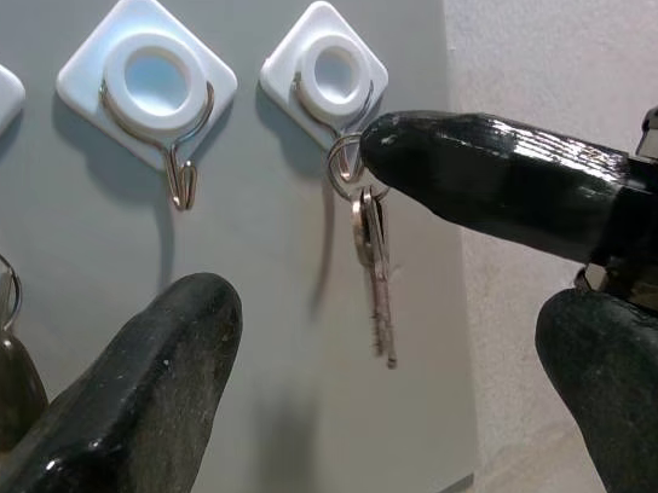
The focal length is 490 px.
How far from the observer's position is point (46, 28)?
142 mm

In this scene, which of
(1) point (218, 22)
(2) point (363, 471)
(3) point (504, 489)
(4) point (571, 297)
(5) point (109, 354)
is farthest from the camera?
(3) point (504, 489)

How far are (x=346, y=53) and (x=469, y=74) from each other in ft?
0.24

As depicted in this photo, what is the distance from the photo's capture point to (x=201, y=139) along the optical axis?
0.16 meters

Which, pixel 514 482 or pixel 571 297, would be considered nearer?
pixel 571 297

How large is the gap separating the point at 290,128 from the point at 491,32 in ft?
0.39

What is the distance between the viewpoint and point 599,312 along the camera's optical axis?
0.268 feet

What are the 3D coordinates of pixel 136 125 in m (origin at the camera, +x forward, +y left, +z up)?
(0.149, 0.057, 0.036)

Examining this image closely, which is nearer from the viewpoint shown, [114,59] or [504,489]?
[114,59]

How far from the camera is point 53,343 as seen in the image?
14.7 centimetres

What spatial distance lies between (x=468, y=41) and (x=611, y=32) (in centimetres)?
11.6

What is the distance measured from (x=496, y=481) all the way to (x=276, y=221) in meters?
0.20

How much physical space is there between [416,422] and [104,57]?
0.19 metres

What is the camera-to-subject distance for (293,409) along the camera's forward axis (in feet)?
0.62

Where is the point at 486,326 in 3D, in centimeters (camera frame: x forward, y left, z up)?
(24.4, -8.1, -4.1)

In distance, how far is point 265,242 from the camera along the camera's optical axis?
17.9 cm

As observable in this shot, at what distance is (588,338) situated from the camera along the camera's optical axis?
0.265 ft

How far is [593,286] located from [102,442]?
0.375 ft

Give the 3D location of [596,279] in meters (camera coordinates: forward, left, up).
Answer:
(0.121, -0.069, -0.009)

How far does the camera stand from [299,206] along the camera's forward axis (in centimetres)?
18.4

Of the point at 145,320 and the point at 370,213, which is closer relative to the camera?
the point at 145,320

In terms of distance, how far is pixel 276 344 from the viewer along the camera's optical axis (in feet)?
0.60

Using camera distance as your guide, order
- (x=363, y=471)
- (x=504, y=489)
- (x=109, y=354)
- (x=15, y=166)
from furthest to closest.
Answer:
(x=504, y=489), (x=363, y=471), (x=15, y=166), (x=109, y=354)
